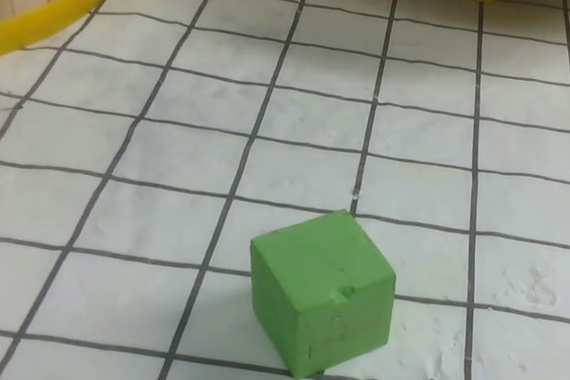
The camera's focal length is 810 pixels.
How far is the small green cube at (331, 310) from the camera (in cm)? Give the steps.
Actual size ~ 4.6 cm
Opposite edges: (297, 224), (351, 358)
Apparent size = sqrt((351 - 297)**2 + (358 - 224)**2) = 144 px
Depth = focal length * actual size / apparent size = 810 * 4.6 / 144 = 25.9 cm
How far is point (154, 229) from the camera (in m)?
0.302
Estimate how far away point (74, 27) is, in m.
0.392
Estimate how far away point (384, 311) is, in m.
0.257
